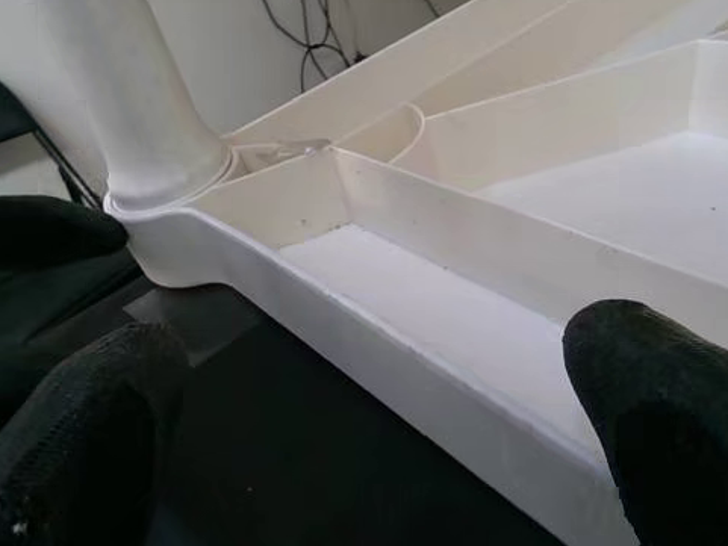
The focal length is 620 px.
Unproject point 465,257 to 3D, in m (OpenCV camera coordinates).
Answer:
(0.030, -0.004, 0.184)

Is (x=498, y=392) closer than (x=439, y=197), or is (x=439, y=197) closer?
(x=498, y=392)

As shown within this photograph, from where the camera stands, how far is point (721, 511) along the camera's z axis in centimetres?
6.8

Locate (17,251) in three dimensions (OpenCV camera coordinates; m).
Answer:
(-0.126, -0.008, 0.216)

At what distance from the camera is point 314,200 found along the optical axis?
22.3 centimetres

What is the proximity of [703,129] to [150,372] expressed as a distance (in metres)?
0.215

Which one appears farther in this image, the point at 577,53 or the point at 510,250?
the point at 577,53

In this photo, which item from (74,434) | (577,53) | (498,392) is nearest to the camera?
(74,434)

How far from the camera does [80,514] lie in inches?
2.53

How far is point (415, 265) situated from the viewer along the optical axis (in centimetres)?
20.1

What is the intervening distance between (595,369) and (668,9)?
0.859 ft

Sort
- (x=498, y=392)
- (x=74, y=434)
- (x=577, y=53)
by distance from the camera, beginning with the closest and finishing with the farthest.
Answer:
(x=74, y=434)
(x=498, y=392)
(x=577, y=53)

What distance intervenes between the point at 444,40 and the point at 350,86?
0.048m

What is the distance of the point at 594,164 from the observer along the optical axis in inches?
8.78

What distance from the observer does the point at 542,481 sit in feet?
0.361

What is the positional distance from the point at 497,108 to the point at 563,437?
0.459ft

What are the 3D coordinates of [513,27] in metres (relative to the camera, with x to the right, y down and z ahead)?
(0.065, -0.107, 0.270)

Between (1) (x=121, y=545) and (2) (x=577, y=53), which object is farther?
(2) (x=577, y=53)

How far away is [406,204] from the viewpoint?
19.9 cm

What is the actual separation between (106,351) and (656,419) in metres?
0.070

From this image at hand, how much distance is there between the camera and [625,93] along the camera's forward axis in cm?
21.6

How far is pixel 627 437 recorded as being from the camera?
8.3cm
